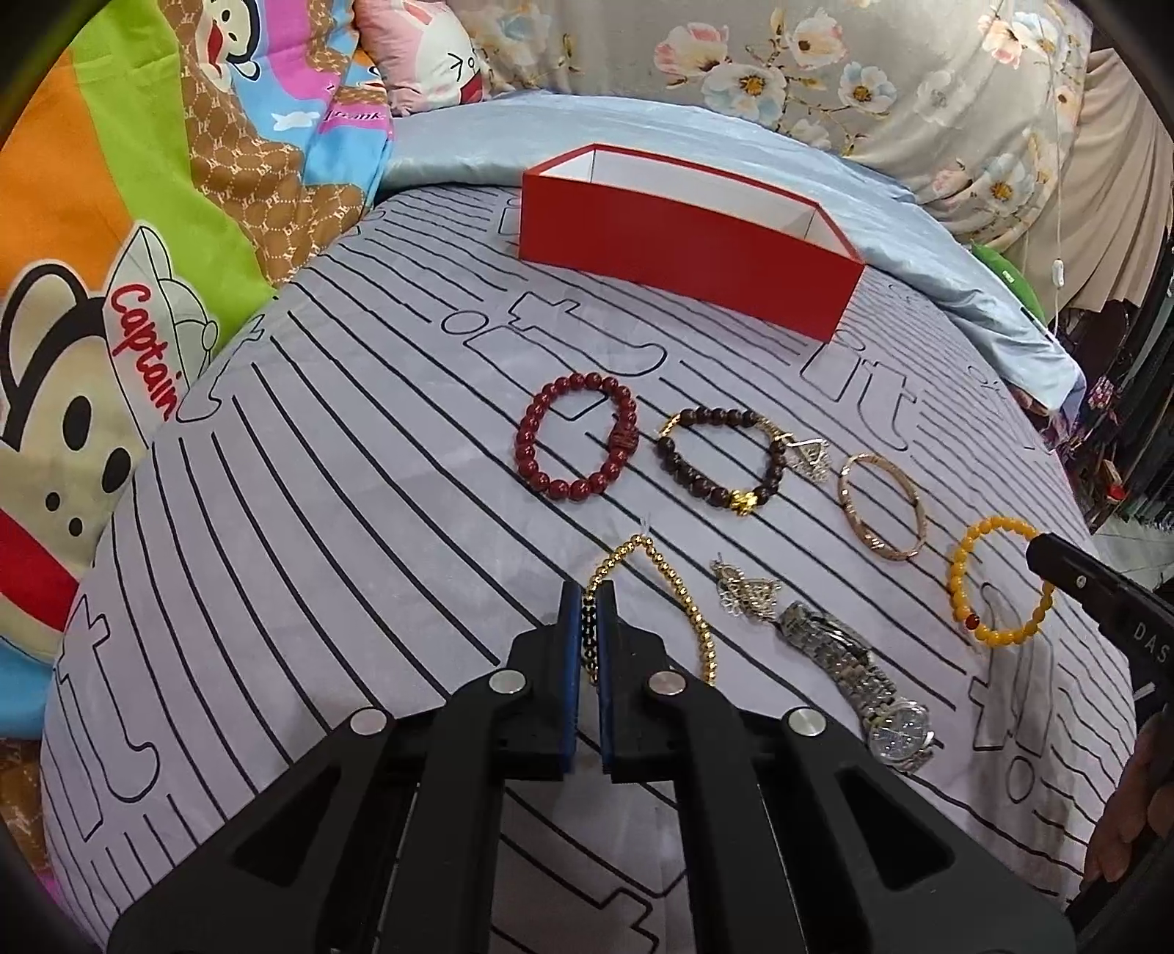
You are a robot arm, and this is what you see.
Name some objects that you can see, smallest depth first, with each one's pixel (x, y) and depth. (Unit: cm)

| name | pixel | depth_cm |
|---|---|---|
| silver wristwatch | [897, 731] | 11.2 |
| dark brown bead bracelet | [742, 503] | 17.3 |
| gold bangle | [863, 530] | 17.6 |
| dark red bead bracelet | [623, 440] | 18.4 |
| red box | [740, 244] | 24.0 |
| light blue blanket | [492, 142] | 42.7 |

